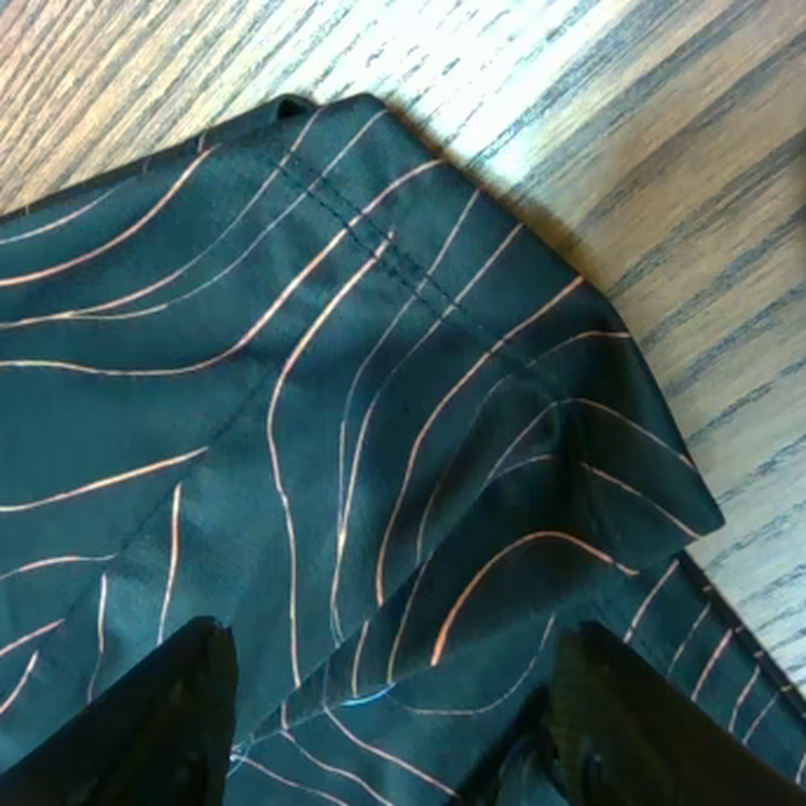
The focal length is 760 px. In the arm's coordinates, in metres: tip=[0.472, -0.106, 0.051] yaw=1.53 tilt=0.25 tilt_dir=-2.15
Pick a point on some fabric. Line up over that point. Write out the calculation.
Fabric: at (244, 394)
Going straight down, the gripper lands at: (450, 492)
Offset right in the image ≈ -0.041 m
Offset up in the image ≈ 0.015 m
Image right, in the arm's axes = (cos(yaw), sin(yaw)) = (cos(1.53), sin(1.53)) = (0.041, 0.999)
Image up, in the arm's axes = (-sin(yaw), cos(yaw)) = (-0.999, 0.041)
Move = offset right * image right + offset up * image up = -0.041 * (0.041, 0.999) + 0.015 * (-0.999, 0.041) = (-0.017, -0.040) m
New position = tip + move = (0.472, -0.106) + (-0.017, -0.040) = (0.455, -0.146) m
Length of the move = sqrt((-0.017)^2 + (-0.040)^2) = 0.043 m
Already lined up (within 0.02 m)? 0.043 >= 0.02, so no
